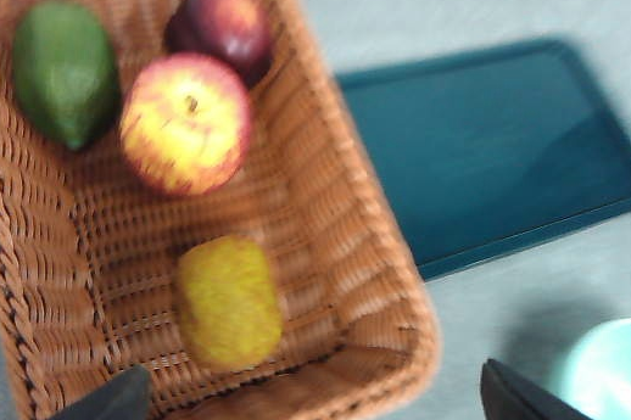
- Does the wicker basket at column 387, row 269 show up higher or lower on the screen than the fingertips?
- The wicker basket at column 387, row 269 is higher in the 2D image.
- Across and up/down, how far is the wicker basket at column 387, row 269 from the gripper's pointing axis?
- The gripper should go 3.7 cm to the right and 4.6 cm down.
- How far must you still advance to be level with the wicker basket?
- About 17.0 cm along the axis.
